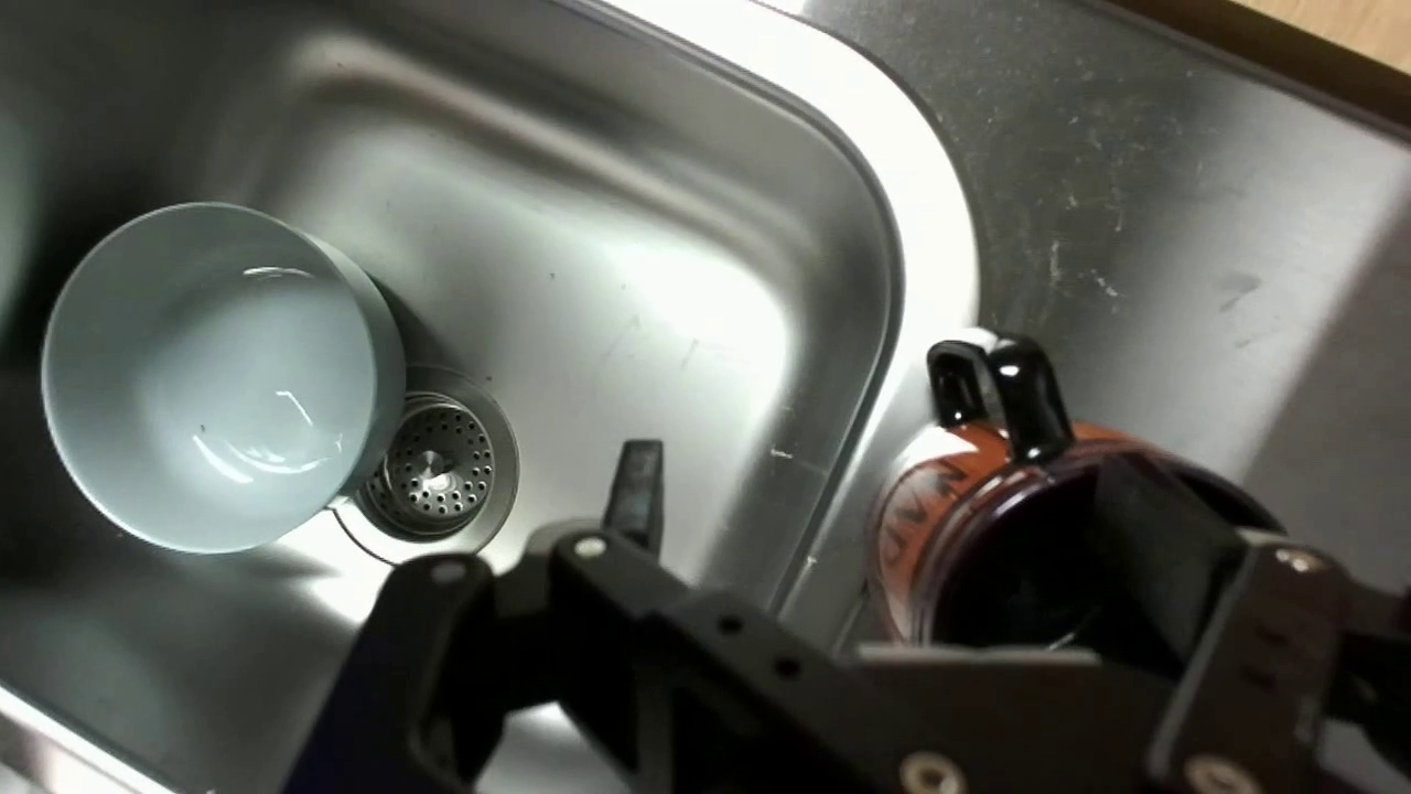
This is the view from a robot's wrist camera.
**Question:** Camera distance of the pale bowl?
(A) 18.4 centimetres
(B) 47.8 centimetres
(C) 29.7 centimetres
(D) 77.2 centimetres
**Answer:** B

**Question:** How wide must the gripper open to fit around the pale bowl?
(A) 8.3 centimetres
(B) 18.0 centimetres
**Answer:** B

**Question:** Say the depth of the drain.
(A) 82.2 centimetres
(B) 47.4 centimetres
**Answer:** B

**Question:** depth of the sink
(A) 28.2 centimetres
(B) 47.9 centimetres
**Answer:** A

